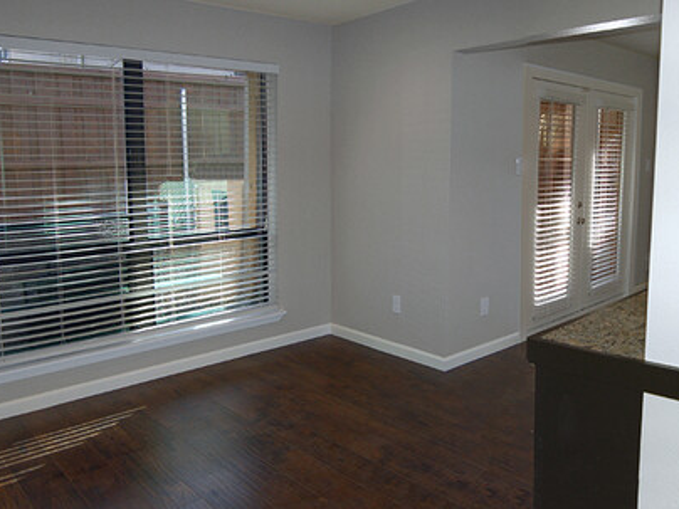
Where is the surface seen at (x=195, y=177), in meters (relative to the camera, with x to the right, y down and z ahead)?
(-0.91, -0.49, 4.17)

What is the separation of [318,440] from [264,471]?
0.37 meters

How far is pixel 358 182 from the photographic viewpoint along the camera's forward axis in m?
4.66

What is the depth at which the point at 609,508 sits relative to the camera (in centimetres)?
153

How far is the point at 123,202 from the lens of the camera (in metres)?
3.88

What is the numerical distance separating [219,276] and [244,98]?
47.5 inches

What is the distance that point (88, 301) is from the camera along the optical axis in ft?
12.5

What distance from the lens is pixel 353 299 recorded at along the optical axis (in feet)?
15.8

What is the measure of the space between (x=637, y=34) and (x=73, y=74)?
4.05m

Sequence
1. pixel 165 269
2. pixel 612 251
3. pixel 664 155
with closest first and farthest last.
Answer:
pixel 664 155 → pixel 165 269 → pixel 612 251

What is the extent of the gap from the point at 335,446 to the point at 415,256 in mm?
1581

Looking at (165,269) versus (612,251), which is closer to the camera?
(165,269)

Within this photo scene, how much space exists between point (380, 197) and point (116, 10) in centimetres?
200

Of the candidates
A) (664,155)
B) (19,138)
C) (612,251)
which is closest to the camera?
(664,155)

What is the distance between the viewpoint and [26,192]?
139 inches

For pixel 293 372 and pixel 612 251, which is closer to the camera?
pixel 293 372

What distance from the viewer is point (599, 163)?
17.9 ft

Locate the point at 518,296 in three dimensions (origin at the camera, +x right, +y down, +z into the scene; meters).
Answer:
(1.34, 0.31, 4.72)

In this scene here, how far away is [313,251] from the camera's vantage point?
15.9ft

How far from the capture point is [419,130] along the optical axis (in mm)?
4187

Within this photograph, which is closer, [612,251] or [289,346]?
[289,346]

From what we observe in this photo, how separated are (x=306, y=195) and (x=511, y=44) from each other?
1.81 m

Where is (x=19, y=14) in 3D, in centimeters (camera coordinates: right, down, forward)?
(-164, -124, 341)
